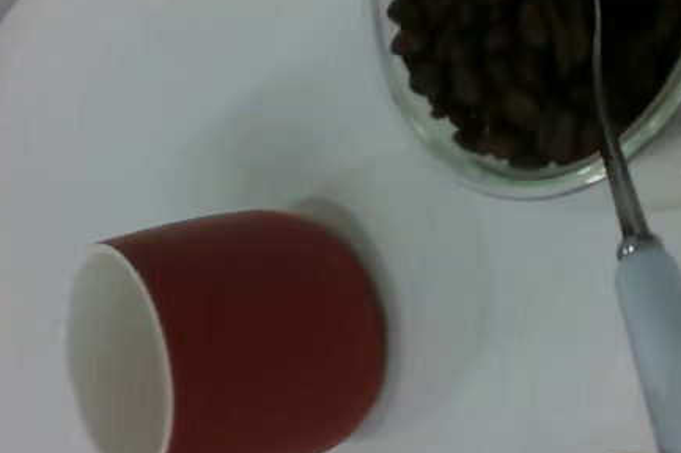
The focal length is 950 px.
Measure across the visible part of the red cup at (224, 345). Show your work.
True span: about 11.1 cm
Endpoints: (69, 377), (381, 314)
Span in the image = sqrt((381 - 69)^2 + (377 - 314)^2) = 318 px
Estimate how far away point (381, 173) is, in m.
0.330
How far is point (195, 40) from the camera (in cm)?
41.5
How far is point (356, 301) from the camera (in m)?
0.324
